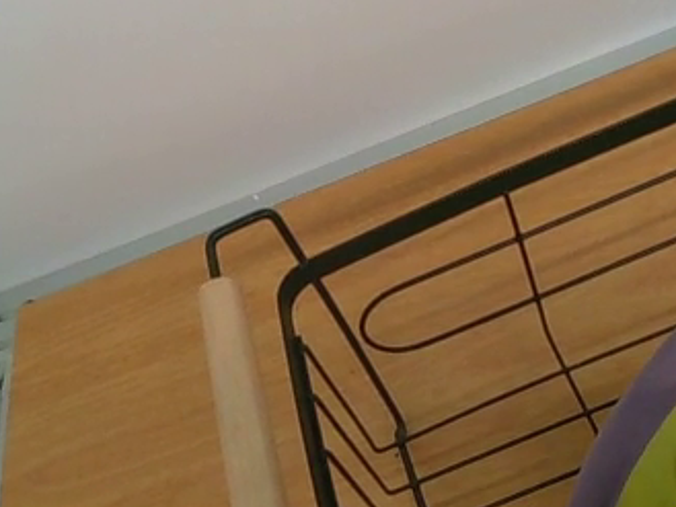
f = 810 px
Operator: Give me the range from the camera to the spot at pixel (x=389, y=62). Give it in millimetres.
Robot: 570 mm
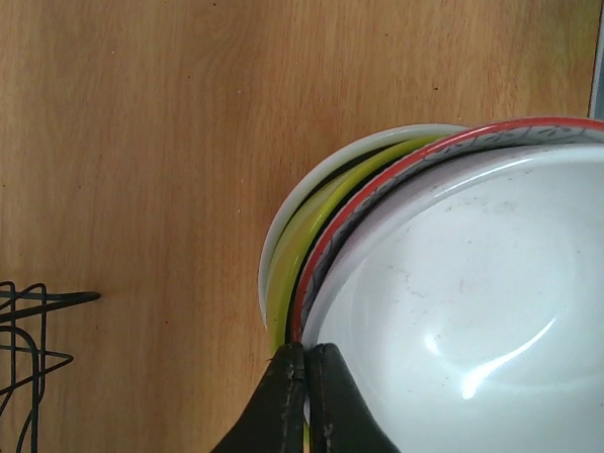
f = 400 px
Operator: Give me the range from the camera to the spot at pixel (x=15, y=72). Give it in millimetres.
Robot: 294 mm
